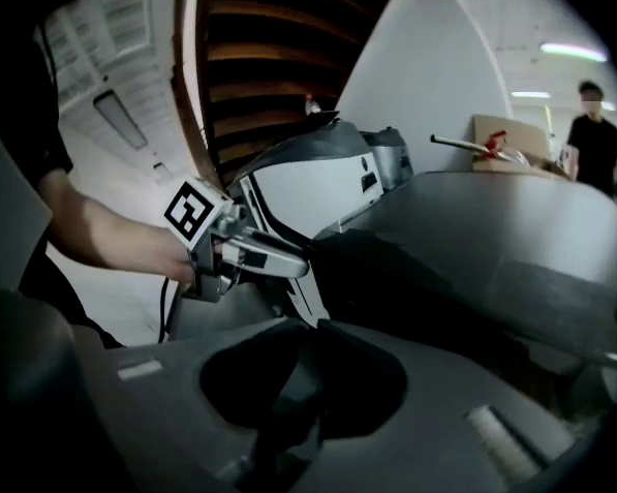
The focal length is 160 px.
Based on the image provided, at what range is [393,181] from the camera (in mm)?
895

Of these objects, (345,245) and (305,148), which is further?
(305,148)

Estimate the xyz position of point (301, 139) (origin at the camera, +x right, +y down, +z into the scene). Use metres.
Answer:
(-0.021, -0.321, 0.407)

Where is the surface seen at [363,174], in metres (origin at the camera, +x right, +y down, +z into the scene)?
(0.193, -0.253, 0.499)

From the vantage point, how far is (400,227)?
18.2 centimetres

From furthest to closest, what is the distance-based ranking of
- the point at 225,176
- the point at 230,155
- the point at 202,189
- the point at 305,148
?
the point at 225,176 > the point at 230,155 > the point at 305,148 > the point at 202,189

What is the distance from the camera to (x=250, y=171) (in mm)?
501

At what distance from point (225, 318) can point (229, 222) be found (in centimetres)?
147.7

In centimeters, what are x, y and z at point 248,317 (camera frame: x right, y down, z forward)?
(-53.6, 64.4, 128.1)

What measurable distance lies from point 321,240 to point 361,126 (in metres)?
1.659

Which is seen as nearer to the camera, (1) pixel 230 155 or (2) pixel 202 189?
(2) pixel 202 189

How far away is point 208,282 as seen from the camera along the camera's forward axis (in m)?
0.194

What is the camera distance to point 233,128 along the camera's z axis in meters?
0.967

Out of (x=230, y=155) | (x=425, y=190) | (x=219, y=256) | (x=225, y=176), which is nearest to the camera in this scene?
(x=219, y=256)

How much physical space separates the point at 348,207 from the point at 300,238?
18.9 centimetres

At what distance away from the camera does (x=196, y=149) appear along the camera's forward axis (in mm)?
1050

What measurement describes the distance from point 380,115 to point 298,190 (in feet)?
4.556

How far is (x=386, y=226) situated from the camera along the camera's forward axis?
7.81 inches

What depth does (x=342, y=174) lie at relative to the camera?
438 millimetres

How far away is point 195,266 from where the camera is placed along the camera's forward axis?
6.59 inches

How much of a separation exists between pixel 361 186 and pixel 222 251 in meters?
0.470

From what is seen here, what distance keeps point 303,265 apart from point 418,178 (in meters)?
0.449

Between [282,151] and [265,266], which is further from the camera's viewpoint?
[282,151]
